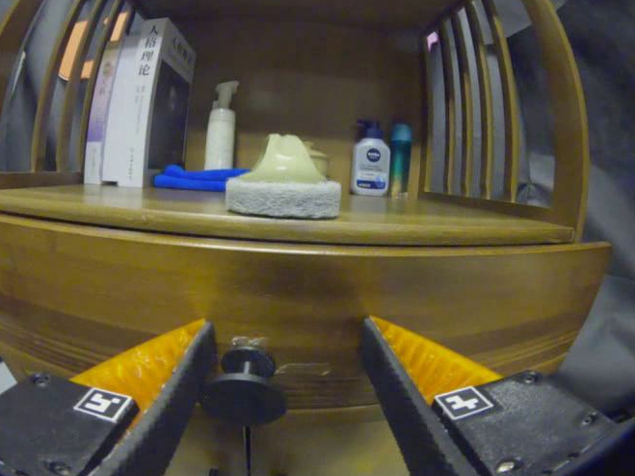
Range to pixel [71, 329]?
13.6 cm

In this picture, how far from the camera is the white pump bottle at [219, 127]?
41.9 cm

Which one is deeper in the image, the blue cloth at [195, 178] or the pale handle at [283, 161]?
the blue cloth

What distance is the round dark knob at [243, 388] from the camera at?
10.9 cm

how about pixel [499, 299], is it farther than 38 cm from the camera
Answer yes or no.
no

